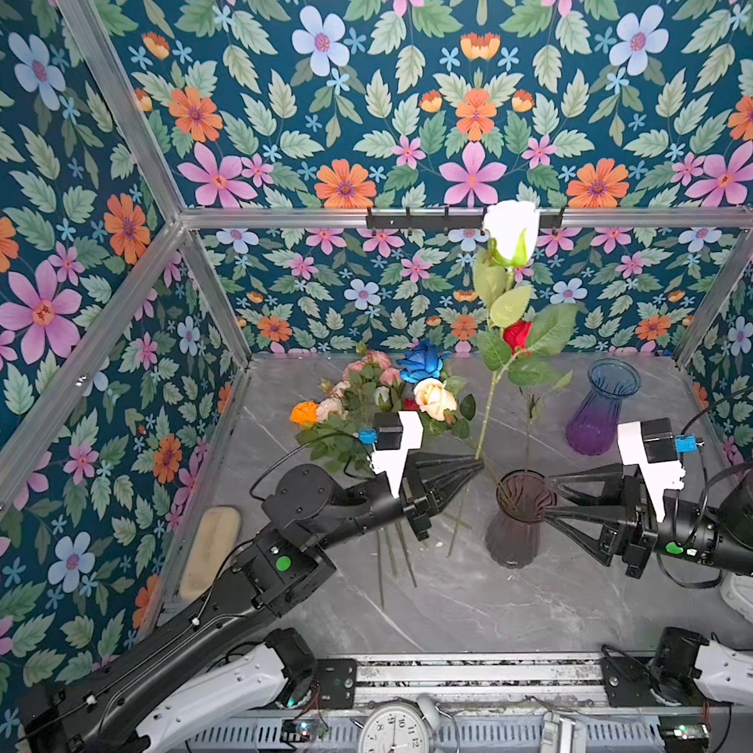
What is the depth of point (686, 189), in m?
0.917
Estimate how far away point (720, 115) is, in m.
0.812
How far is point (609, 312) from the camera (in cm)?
115.6
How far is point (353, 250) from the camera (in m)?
1.014
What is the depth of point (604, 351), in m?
1.255
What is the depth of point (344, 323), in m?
1.176
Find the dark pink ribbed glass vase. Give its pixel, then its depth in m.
(525, 496), 0.778 m
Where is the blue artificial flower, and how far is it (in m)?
(425, 362), 0.611 m
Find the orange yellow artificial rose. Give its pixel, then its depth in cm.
(305, 413), 105.0 cm
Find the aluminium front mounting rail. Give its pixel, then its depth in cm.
(463, 671), 78.1 cm
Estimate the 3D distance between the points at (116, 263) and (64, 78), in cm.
26.8
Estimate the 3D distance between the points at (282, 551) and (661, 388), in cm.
101.0
